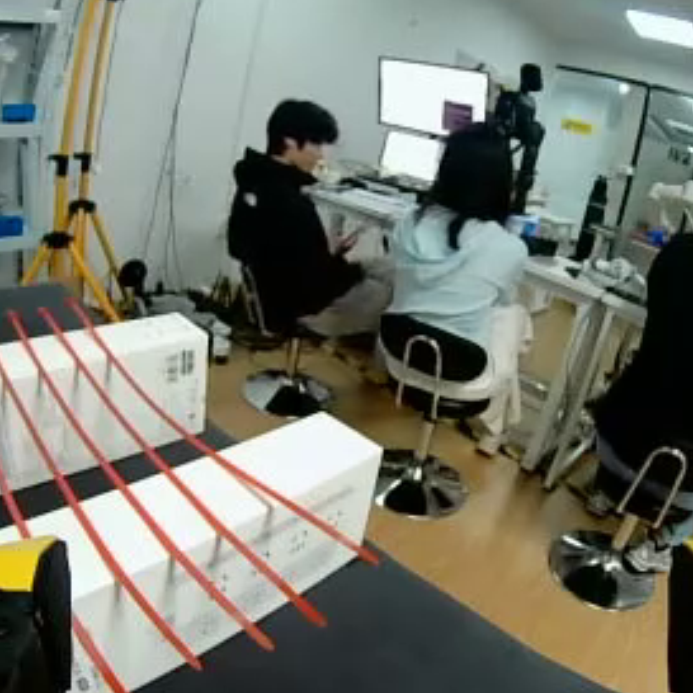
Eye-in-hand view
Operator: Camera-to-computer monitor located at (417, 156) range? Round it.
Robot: Approximately 101 inches
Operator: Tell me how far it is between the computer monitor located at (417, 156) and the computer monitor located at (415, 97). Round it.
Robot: Approximately 12 inches
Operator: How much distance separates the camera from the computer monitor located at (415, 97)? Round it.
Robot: Approximately 97 inches
